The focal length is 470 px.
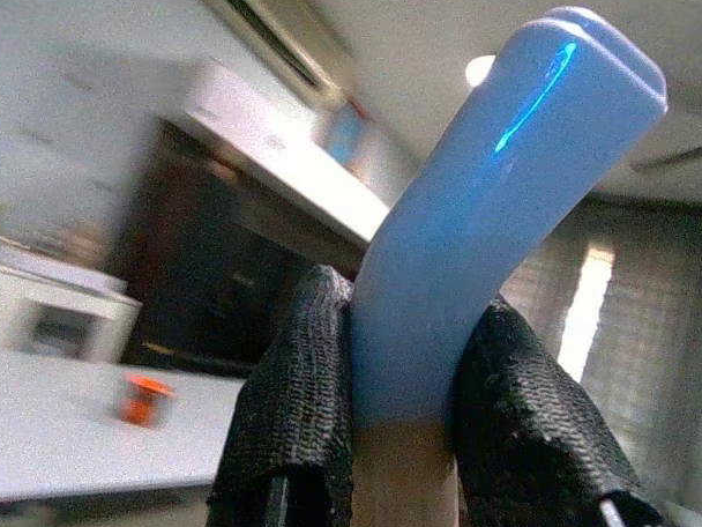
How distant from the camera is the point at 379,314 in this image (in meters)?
0.073

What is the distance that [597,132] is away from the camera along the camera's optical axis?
0.068 meters

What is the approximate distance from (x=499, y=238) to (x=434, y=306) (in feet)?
0.046

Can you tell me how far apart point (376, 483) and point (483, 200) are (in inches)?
1.95

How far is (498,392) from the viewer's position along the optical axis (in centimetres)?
6.5

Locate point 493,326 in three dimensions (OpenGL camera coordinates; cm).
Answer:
(2.2, -1.0, -7.4)

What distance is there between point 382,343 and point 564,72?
0.157 ft

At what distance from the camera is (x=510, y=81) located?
0.069 meters

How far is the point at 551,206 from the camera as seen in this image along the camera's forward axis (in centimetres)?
7.1

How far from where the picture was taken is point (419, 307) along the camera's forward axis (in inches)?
2.81

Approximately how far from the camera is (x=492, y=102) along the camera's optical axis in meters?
0.070

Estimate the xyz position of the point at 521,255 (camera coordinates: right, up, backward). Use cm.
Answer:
(2.6, 0.1, -7.2)

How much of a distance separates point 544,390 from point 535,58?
47mm

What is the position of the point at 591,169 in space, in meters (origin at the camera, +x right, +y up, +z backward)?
(0.037, 0.014, -0.070)

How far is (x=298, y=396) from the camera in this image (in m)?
0.059

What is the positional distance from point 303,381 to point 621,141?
5.8cm

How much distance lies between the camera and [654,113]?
7.0cm
